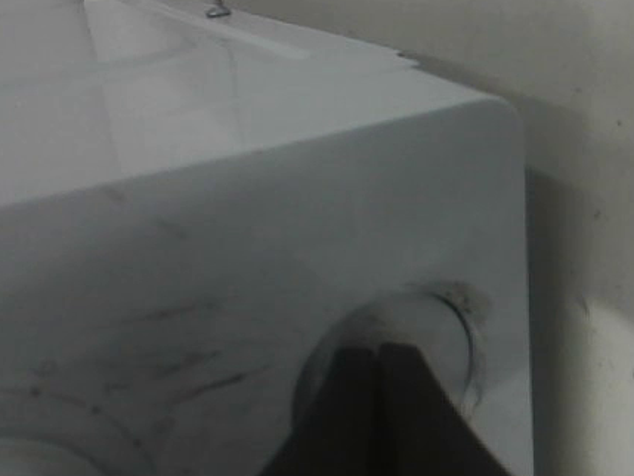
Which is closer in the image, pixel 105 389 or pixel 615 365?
pixel 105 389

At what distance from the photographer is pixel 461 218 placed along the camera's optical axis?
4.66 inches

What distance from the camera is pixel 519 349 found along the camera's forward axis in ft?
0.432

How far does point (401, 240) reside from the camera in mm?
115

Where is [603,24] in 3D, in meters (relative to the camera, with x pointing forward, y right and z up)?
(0.119, 0.047, 0.035)

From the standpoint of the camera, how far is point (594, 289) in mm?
139

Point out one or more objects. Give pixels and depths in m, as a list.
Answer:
- small round button (436, 327): 0.123 m

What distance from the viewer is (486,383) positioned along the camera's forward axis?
0.131m

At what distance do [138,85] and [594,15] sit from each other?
0.303ft

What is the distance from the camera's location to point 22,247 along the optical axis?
95 mm

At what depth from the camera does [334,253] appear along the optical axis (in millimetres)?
111

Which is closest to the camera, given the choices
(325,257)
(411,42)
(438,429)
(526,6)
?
(438,429)

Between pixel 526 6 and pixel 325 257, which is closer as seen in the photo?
pixel 325 257

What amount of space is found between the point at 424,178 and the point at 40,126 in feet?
0.216

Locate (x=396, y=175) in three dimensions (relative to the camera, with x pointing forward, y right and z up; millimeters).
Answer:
(112, 12, 10)

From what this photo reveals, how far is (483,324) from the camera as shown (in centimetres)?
12.7

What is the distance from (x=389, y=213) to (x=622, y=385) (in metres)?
0.062
